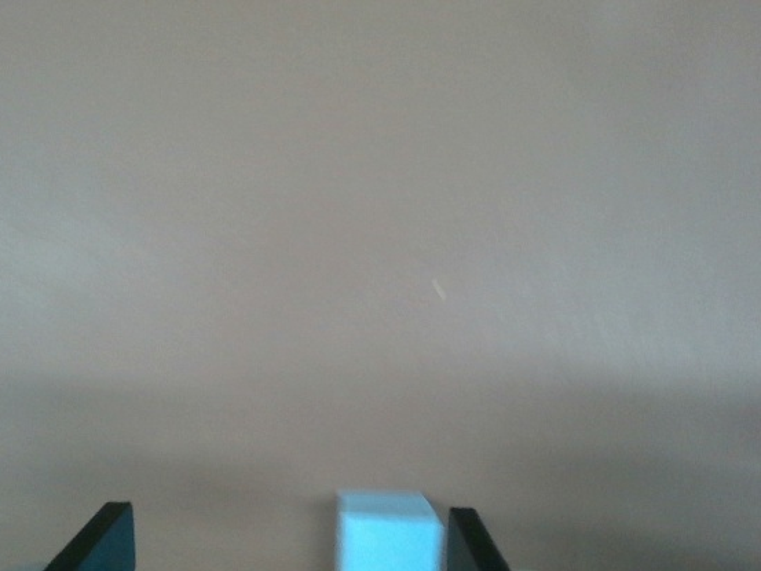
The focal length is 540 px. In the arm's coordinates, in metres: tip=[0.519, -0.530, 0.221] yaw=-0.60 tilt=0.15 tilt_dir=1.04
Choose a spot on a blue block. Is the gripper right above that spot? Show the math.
Blue block: at (390, 551)
Going straight down, the gripper lands at: (315, 441)
Gap right in the picture ≈ 0.047 m
Gap up in the picture ≈ -0.063 m
Picture right, in the arm's axes = (cos(yaw), sin(yaw)) = (cos(-0.60), sin(-0.60)) = (0.825, -0.565)
Picture up, in the arm's axes = (-sin(yaw), cos(yaw)) = (0.565, 0.825)
Move = gap right * picture right + gap up * picture up = 0.047 * (0.825, -0.565) + (-0.063) * (0.565, 0.825) = (0.003, -0.079) m
Goal = tip + move = (0.519, -0.530) + (0.003, -0.079) = (0.522, -0.609) m
Distance to move = sqrt(0.003^2 + (-0.079)^2) = 0.079 m
Lined up (within 0.02 m)? 0.079 >= 0.02, so no
